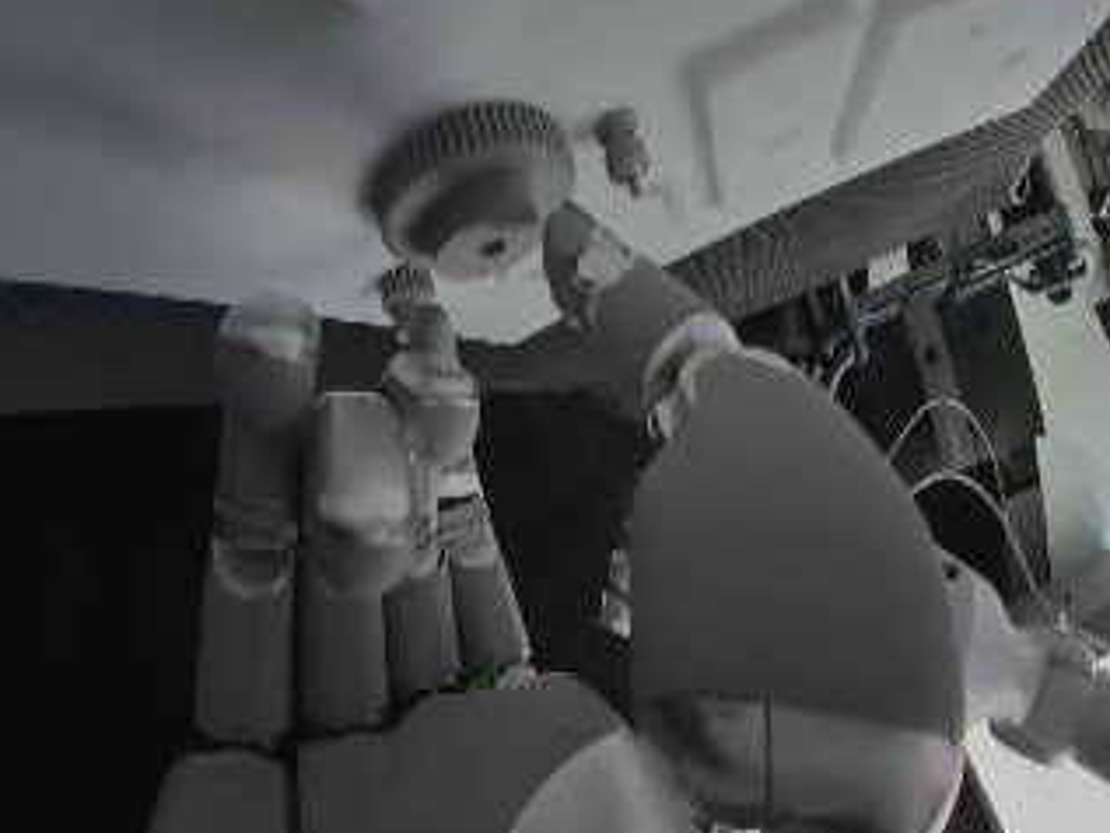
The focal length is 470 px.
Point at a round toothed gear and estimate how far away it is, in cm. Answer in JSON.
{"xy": [463, 197], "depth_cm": 11.7}
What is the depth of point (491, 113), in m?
0.110
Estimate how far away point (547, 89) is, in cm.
11.3
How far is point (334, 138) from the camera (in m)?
0.102
